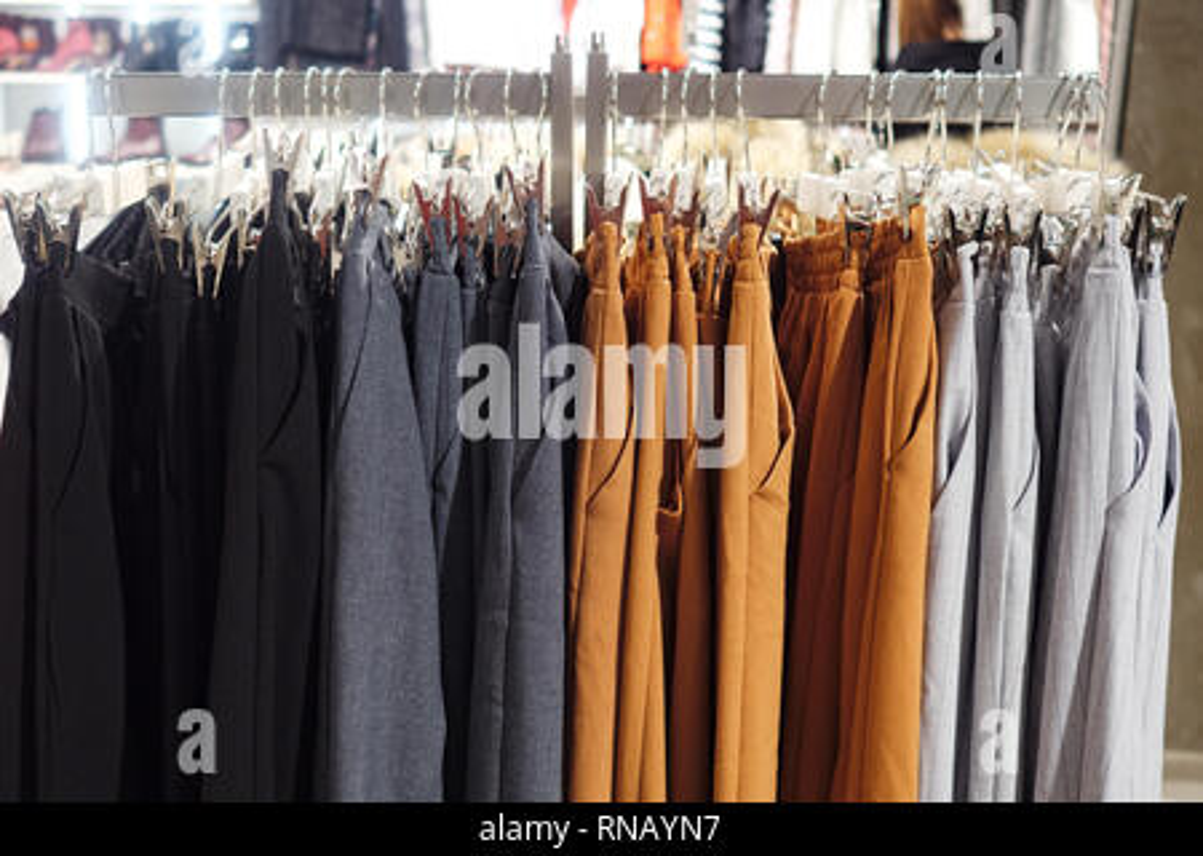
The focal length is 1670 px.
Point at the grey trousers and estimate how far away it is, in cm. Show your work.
Location: (519, 576)
Edge pixels: (514, 801), (530, 207)
Span in the image = sqrt((530 - 514)^2 + (801 - 207)^2) = 594 px
Physical span: about 60.7 cm
Distance = focal length * physical span / span in the image = 1670 * 60.7 / 594 = 170.7 cm
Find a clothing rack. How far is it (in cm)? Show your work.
Location: (594, 100)
Edge pixels: (89, 100), (1100, 100)
Span in the image = 1100 - 89 = 1011 px
Physical span: about 113.5 cm
Distance = focal length * physical span / span in the image = 1670 * 113.5 / 1011 = 187.5 cm
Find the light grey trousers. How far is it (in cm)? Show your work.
Location: (1092, 547)
Edge pixels: (1076, 798), (1113, 220)
Span in the image = sqrt((1113 - 1076)^2 + (798 - 220)^2) = 579 px
Physical span: about 59.6 cm
Distance = focal length * physical span / span in the image = 1670 * 59.6 / 579 = 171.9 cm
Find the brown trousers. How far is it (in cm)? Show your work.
Location: (888, 530)
Edge pixels: (872, 798), (915, 209)
Span in the image = sqrt((915 - 872)^2 + (798 - 209)^2) = 591 px
Physical span: about 60.2 cm
Distance = focal length * physical span / span in the image = 1670 * 60.2 / 591 = 170.1 cm
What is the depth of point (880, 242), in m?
1.769
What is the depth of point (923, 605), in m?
1.713
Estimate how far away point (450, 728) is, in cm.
177.8
